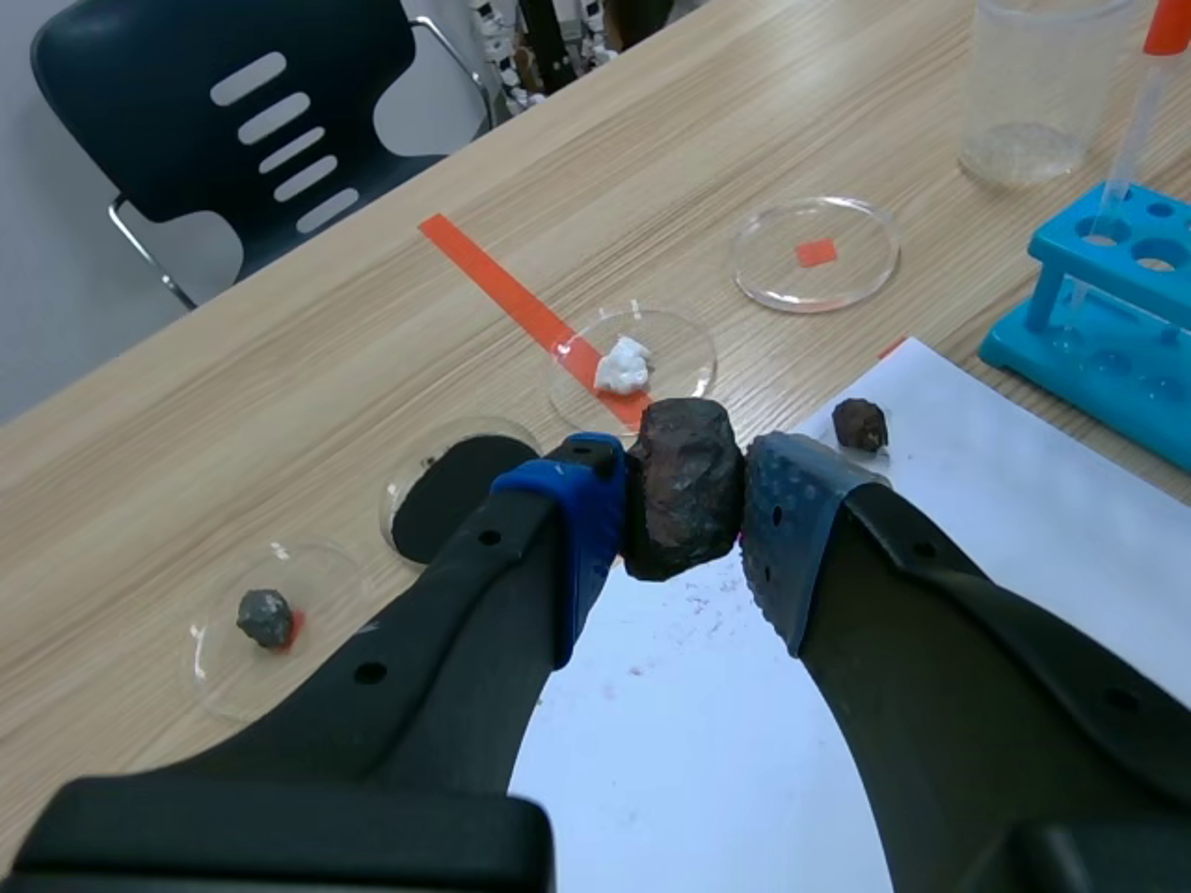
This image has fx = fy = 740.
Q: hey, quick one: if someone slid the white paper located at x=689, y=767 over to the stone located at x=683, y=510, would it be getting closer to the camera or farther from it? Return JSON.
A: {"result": "closer"}
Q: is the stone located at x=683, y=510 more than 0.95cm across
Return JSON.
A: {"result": true}
